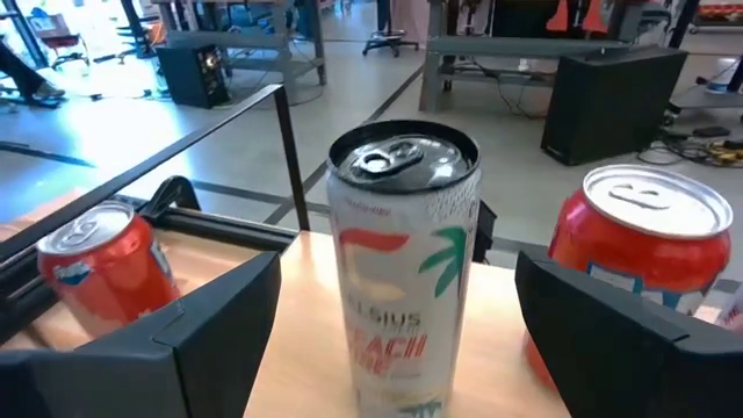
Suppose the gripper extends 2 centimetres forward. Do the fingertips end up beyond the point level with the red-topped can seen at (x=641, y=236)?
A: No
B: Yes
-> A: No
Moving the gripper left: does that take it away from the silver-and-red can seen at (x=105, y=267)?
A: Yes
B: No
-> B: No
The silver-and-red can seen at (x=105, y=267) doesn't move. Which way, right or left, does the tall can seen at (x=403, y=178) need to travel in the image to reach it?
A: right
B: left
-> B: left
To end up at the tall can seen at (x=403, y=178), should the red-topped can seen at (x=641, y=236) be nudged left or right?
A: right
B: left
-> B: left
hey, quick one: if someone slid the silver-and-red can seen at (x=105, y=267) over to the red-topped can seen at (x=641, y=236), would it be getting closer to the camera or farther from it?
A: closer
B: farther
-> A: closer
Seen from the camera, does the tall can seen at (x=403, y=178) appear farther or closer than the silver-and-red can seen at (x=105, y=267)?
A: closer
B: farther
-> A: closer
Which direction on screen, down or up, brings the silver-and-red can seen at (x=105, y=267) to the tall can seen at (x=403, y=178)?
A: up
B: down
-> A: up
